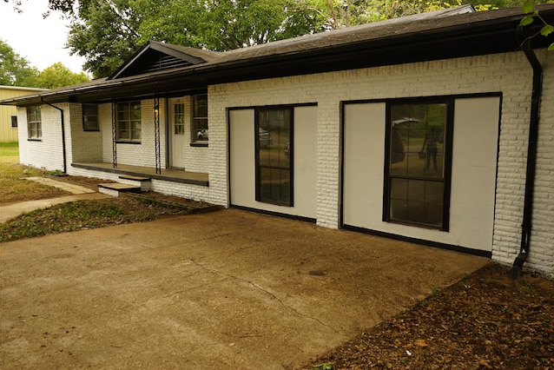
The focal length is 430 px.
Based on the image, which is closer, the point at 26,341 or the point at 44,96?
the point at 26,341

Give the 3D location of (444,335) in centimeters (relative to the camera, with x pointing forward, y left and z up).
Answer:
(364, -142, -128)

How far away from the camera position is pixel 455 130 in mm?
5980

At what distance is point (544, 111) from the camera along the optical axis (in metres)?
5.11

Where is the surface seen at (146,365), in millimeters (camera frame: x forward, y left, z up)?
(3169, 970, -1338)

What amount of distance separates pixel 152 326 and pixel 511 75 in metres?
5.11

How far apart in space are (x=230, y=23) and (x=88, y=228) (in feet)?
72.0

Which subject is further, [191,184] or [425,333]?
[191,184]

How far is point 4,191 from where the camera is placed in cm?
1171

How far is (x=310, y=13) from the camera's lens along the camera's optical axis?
27552 mm

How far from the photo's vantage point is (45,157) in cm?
1753

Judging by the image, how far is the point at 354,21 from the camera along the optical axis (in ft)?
88.0

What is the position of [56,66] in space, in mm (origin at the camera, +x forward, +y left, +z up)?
(58857, 30491, 16351)

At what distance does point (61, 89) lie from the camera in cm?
1593

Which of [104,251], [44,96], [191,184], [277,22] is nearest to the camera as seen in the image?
[104,251]

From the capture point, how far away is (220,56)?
1230 centimetres

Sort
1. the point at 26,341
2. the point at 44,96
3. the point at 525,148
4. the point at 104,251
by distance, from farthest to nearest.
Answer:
the point at 44,96
the point at 104,251
the point at 525,148
the point at 26,341

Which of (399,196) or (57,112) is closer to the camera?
(399,196)

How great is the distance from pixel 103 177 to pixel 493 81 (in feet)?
40.2

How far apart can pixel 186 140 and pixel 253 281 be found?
8774 millimetres

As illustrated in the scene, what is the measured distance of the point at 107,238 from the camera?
7.07m

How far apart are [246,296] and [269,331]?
835mm

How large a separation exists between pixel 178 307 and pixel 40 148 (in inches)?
651
